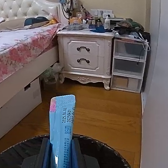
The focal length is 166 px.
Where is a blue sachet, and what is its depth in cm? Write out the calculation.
Pixel: (62, 139)
Edge pixels: (50, 140), (71, 142)
Size in the image = √((71 - 50)² + (142 - 140)²) = 21 px
Actual size ≈ 1.6 cm
Distance from the camera = focal length · actual size / size in the image = 166 · 1.6 / 21 = 12.6 cm
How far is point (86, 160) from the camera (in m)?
0.092
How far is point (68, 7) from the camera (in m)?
1.635
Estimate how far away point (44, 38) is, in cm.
133.1
